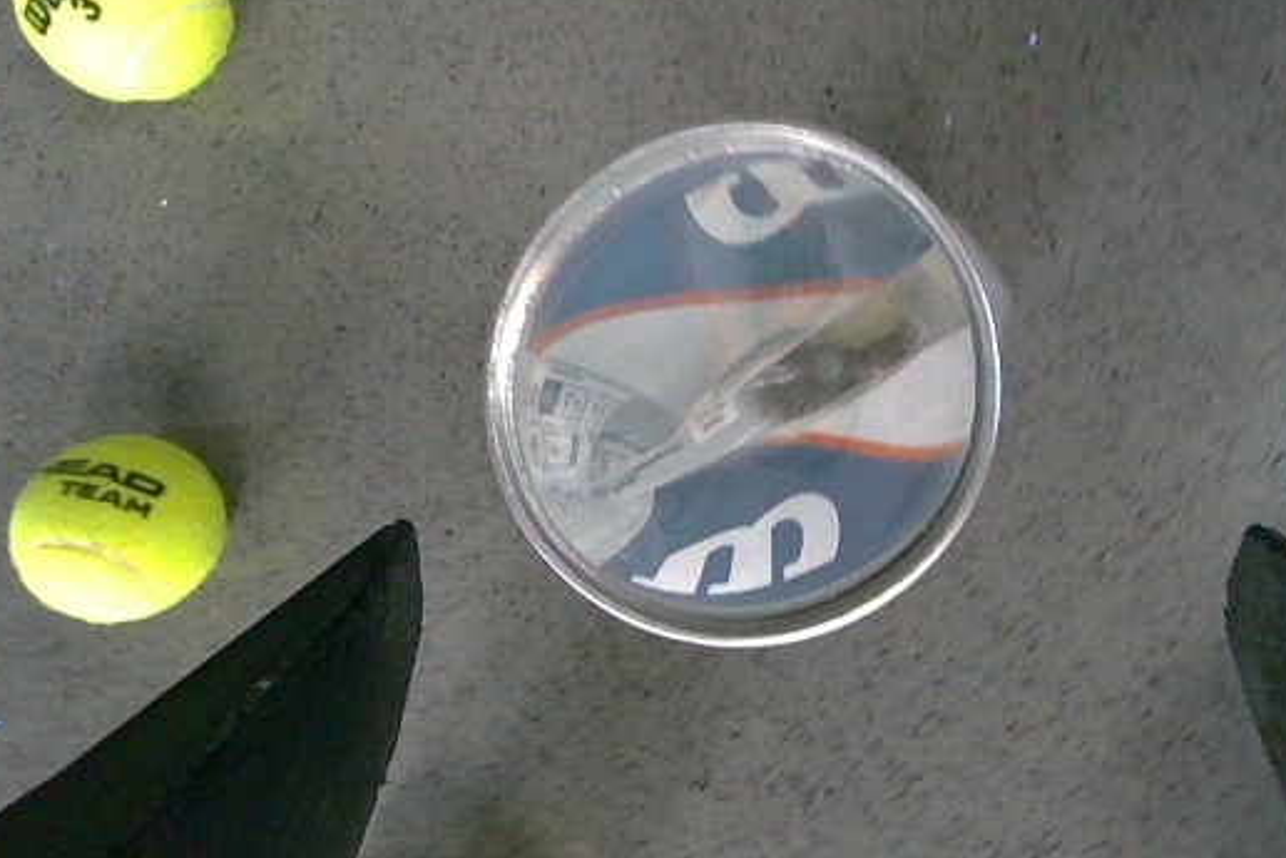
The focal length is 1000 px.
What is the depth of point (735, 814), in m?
0.344
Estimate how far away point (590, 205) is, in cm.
15.2
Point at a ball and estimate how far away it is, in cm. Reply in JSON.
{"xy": [118, 528], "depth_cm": 32.8}
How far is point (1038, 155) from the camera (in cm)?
32.9
